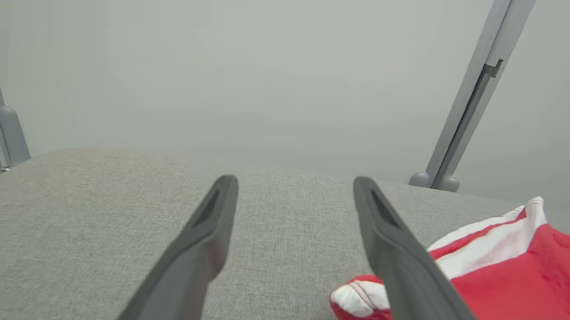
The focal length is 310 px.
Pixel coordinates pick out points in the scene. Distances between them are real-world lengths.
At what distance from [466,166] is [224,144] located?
547 millimetres

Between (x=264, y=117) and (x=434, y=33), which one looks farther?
(x=264, y=117)

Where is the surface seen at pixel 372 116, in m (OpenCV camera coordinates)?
(0.184, -0.090, 0.632)

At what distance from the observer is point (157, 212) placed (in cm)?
29.4

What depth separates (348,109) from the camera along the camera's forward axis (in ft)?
2.072

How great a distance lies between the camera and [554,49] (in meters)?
0.524

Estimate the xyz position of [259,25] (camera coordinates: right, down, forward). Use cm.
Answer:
(-4.6, -25.0, 57.9)

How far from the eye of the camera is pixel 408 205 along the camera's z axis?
34.6 centimetres

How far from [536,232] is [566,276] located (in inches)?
2.28

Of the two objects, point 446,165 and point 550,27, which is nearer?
point 550,27

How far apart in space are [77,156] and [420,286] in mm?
432

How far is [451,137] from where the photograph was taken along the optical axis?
0.635m

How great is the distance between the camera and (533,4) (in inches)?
19.59

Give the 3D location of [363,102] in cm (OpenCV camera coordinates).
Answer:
(16.0, -11.8, 62.1)

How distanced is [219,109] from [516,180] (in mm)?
683

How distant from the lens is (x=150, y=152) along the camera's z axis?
1.349ft

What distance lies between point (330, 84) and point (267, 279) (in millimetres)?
461

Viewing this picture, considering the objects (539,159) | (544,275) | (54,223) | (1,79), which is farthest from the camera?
(1,79)

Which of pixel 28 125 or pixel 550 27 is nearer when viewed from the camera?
pixel 550 27

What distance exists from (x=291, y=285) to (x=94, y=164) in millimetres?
281

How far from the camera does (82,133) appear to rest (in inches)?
29.39

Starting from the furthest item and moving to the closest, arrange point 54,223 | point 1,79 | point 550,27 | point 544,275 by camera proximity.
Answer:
point 1,79
point 550,27
point 54,223
point 544,275

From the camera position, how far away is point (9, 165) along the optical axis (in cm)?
81.6
